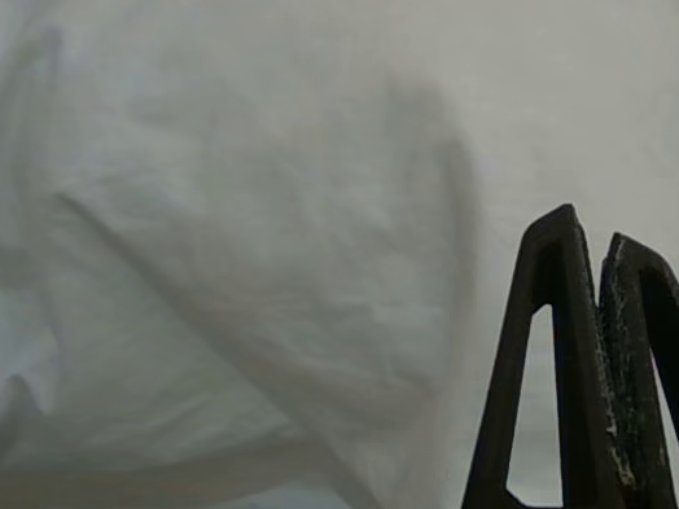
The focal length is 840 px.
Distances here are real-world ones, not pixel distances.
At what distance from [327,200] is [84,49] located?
103 millimetres

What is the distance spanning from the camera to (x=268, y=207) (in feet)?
0.997

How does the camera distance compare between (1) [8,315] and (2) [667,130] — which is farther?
(1) [8,315]

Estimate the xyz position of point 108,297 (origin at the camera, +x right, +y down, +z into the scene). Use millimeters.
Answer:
(-83, 17, 344)

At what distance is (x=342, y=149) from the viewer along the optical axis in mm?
295

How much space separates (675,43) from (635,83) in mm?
28

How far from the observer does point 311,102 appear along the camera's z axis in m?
0.299

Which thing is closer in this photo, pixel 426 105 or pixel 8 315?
pixel 426 105

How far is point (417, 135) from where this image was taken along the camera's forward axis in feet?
0.938

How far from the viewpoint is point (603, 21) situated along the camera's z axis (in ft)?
0.997

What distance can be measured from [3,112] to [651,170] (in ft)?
0.766

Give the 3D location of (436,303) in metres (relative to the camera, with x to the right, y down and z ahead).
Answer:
(0.034, 0.017, 0.292)

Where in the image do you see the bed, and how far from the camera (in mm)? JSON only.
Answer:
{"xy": [92, 415], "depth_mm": 379}

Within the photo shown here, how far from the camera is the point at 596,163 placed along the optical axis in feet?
0.917

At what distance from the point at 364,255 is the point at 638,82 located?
0.117 meters

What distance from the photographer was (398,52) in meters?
0.294

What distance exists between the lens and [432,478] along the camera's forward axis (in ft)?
0.959
